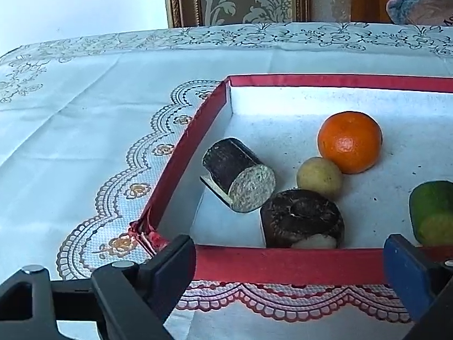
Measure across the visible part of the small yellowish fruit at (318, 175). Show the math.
Physical span ≈ 2.7 cm
Opposite edges: (298, 168), (343, 184)
Span in the image = √((343 − 298)² + (184 − 168)²) = 48 px
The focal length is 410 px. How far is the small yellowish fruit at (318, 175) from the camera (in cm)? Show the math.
Depth = focal length × physical span ÷ span in the image = 410 × 2.7 ÷ 48 = 23.1 cm
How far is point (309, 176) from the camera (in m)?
0.24
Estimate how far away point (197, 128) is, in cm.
27.4
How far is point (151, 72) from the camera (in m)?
0.46
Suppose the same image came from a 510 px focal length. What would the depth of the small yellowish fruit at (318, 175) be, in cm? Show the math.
Depth = focal length × physical span ÷ span in the image = 510 × 2.7 ÷ 48 = 28.7 cm
